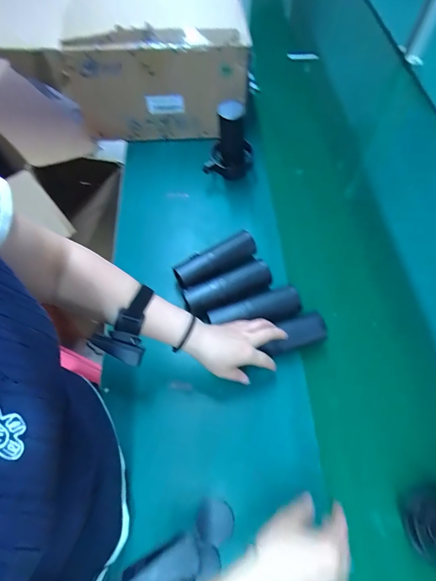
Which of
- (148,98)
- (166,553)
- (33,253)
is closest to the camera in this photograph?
(166,553)

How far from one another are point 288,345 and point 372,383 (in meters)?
0.773

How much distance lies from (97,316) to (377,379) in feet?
3.471

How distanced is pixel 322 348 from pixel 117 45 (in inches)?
41.88

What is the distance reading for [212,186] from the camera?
80.4cm

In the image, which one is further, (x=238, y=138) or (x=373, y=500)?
(x=238, y=138)

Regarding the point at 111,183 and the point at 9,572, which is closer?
the point at 9,572

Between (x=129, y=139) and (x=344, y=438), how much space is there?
1173 millimetres

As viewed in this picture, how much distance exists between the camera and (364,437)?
111.5 centimetres

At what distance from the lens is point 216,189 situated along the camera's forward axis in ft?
2.620

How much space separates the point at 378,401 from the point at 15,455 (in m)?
1.188

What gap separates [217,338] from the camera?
0.469m

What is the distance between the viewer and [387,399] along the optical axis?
3.698 feet

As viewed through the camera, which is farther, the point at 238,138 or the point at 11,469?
the point at 238,138

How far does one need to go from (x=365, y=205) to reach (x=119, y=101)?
1.077 meters

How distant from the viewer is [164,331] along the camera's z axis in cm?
44.9

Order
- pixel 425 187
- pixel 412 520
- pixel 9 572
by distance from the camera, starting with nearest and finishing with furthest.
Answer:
pixel 9 572 → pixel 412 520 → pixel 425 187

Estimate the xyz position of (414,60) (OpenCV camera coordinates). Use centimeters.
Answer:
(63.5, -74.3, 106.9)

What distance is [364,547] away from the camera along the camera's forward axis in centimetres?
53.4

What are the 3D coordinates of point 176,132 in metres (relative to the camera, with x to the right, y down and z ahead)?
(-0.103, -0.397, 0.832)

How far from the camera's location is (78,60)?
70.4 cm

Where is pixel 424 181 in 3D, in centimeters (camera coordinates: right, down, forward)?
(69.6, -37.0, 111.9)

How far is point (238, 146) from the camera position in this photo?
0.721 metres
